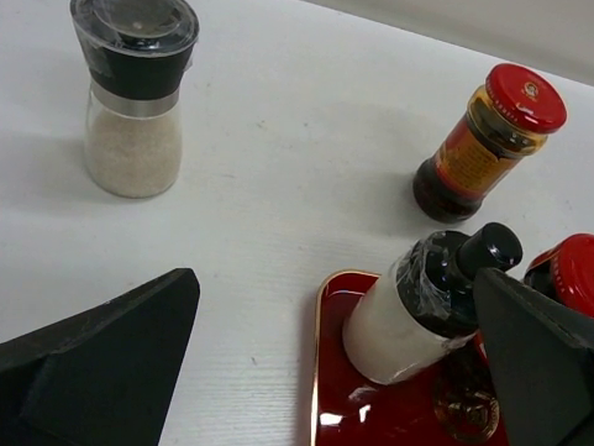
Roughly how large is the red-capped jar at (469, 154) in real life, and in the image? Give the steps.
Real span ≈ 14.0 cm
Opposite edges: (420, 204), (544, 80)
Apparent span = √((544 - 420)² + (204 - 80)²) = 175 px
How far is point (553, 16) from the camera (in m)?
0.630
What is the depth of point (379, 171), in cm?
44.5
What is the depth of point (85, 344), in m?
0.090
